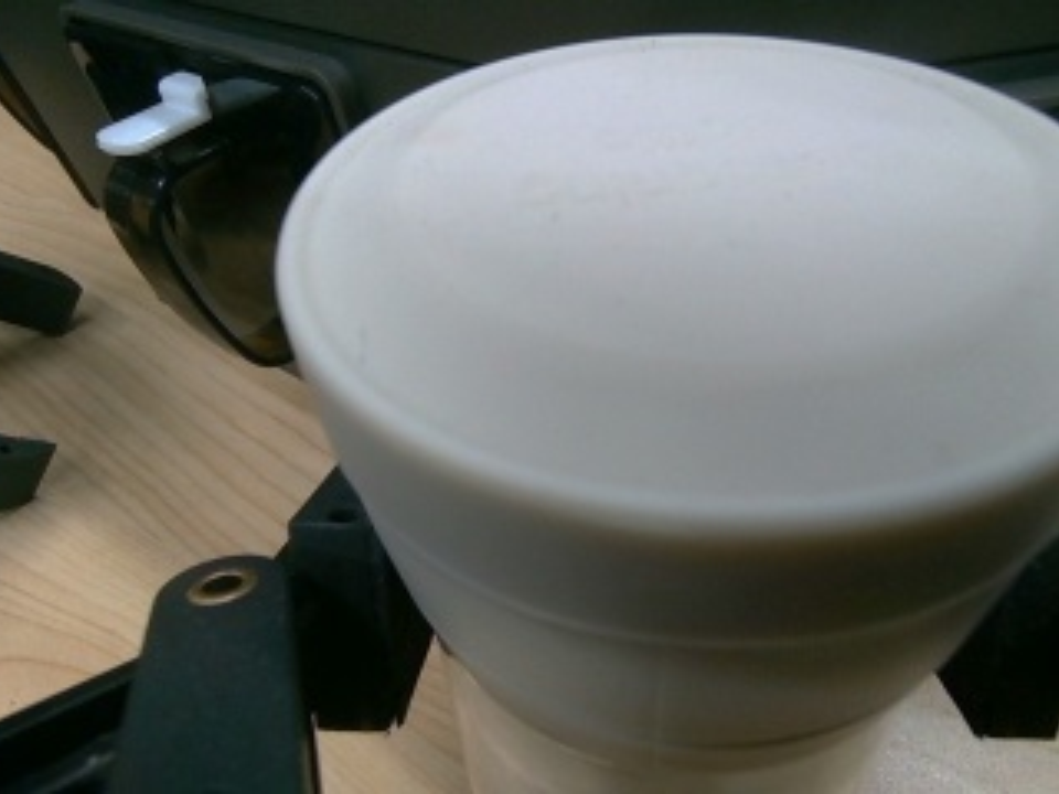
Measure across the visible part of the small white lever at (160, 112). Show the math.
Physical size ~ 1.9 cm
Edge pixels: (99, 147), (206, 88)
Size in the image = sqrt((206 - 99)**2 + (147 - 88)**2) = 122 px
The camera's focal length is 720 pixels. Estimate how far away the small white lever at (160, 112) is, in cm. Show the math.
Depth = focal length * physical size / size in the image = 720 * 1.9 / 122 = 11.2 cm
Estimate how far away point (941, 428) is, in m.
0.044
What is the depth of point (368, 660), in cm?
7.2
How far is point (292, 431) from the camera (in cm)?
18.8
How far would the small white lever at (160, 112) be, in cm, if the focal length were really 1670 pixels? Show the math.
Depth = focal length * physical size / size in the image = 1670 * 1.9 / 122 = 26.0 cm
